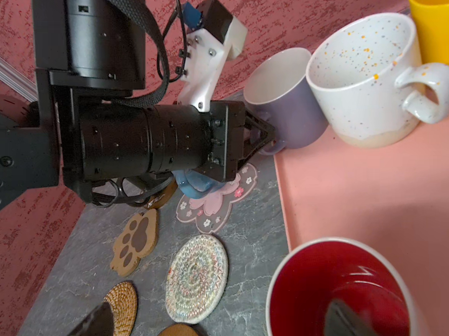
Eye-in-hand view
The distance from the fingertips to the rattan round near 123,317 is 35.3 centimetres.
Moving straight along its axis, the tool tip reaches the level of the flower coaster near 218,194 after 28.0 centimetres.
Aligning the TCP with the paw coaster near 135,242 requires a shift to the left.
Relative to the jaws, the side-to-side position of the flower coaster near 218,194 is 0.9 centimetres right.
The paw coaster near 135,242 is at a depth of 46.8 centimetres.
